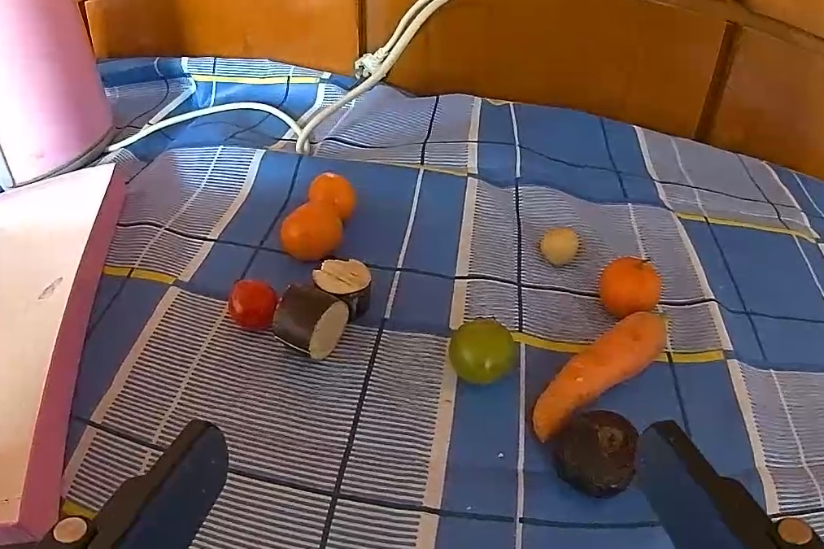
I'd like to know the width of the green round fruit at column 480, row 351. Answer: 0.033 m
Say the depth of the smooth tapered orange carrot at column 620, row 355. Answer: 0.246 m
In three-dimensional space, how far apart are the small shiny red tomato at column 254, row 299 and the smooth tapered orange carrot at column 620, row 355? Answer: 0.198 m
